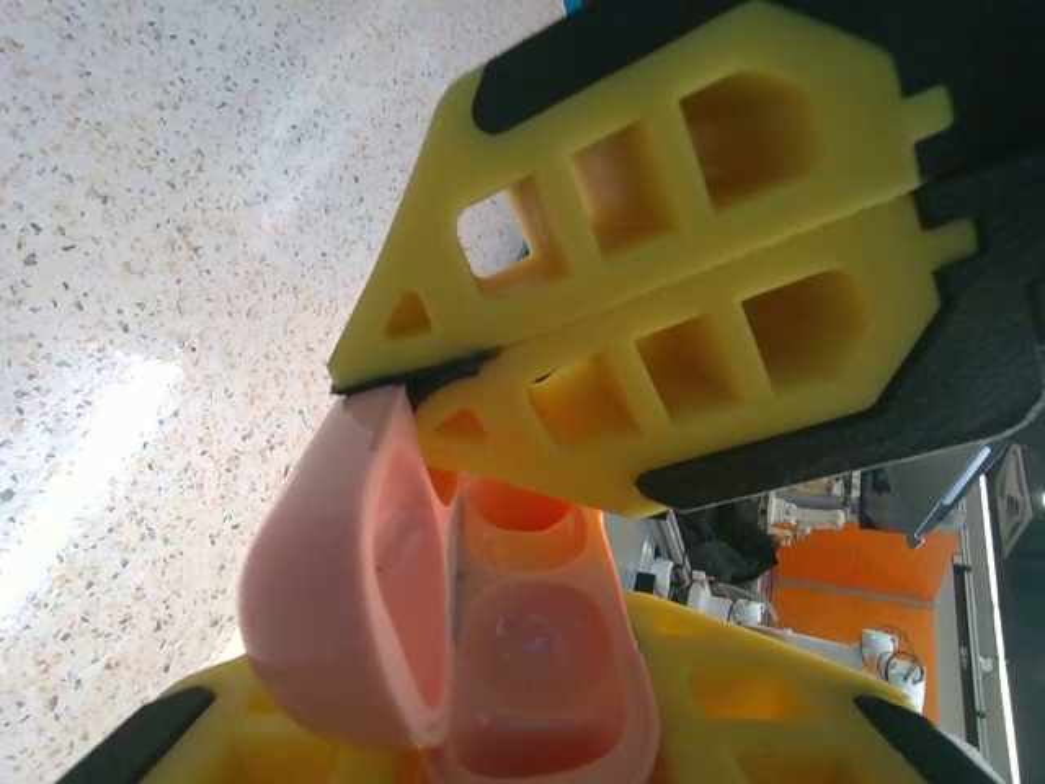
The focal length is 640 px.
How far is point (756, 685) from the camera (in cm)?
6.8
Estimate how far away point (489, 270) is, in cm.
44.7
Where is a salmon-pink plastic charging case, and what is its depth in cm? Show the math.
Pixel: (524, 686)
Endpoints: (271, 512), (658, 733)
Size in pixels = √((658 − 271)² + (733 − 512)²) = 446 px
Actual size ≈ 4.0 cm
Distance from the camera = focal length × actual size / size in pixels = 640 × 4.0 / 446 = 5.7 cm
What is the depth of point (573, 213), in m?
0.06
